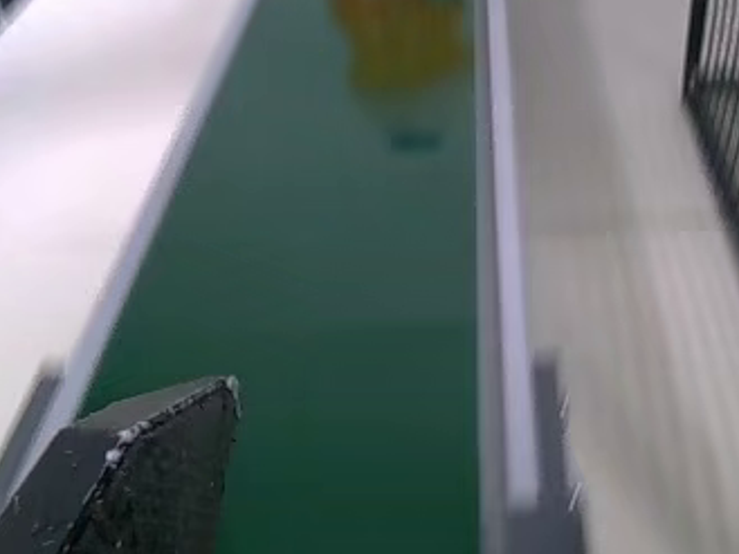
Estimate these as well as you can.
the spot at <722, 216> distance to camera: 13 in
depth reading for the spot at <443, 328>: 7 in
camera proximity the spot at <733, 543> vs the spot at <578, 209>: the spot at <733, 543>
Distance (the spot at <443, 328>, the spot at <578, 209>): 7 in
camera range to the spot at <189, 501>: 3 in
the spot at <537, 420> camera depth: 6 in
